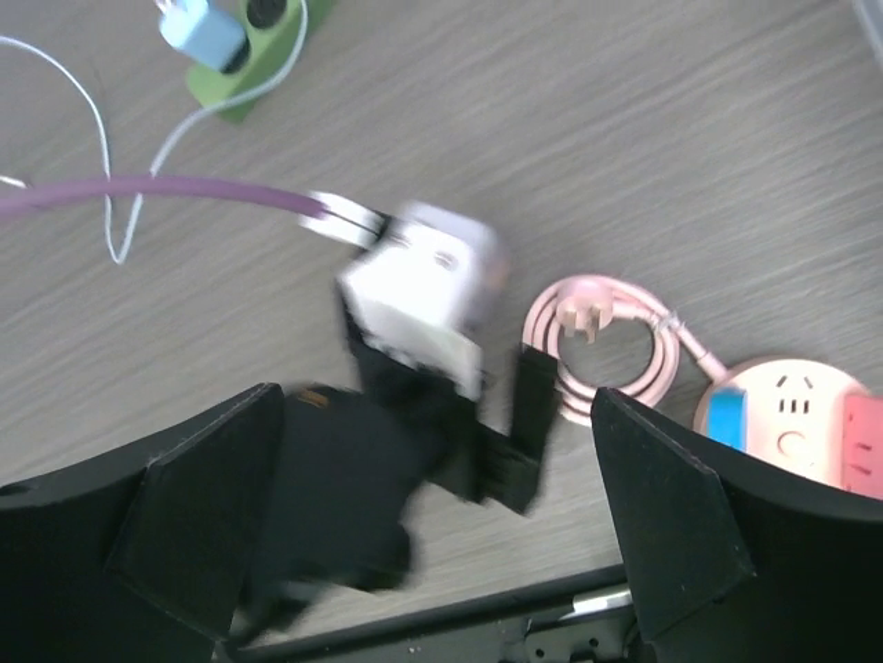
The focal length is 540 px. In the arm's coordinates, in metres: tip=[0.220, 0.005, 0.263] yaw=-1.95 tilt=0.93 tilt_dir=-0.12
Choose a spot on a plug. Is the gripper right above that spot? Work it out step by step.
Plug: at (584, 310)
Going straight down, the gripper lands at: (553, 360)
Offset right in the image ≈ 0.023 m
Offset up in the image ≈ 0.034 m
Image right, in the arm's axes = (cos(yaw), sin(yaw)) = (cos(-1.95), sin(-1.95)) = (-0.370, -0.929)
Image up, in the arm's axes = (-sin(yaw), cos(yaw)) = (0.929, -0.370)
Move = offset right × image right + offset up × image up = 0.023 × (-0.370, -0.929) + 0.034 × (0.929, -0.370) = (0.023, -0.034) m
Target = tip + move = (0.220, 0.005) + (0.023, -0.034) = (0.243, -0.029) m
Distance to move = √(0.023² + (-0.034)²) = 0.041 m
Lined up (within 0.02 m)? 0.041 ≥ 0.02, so no
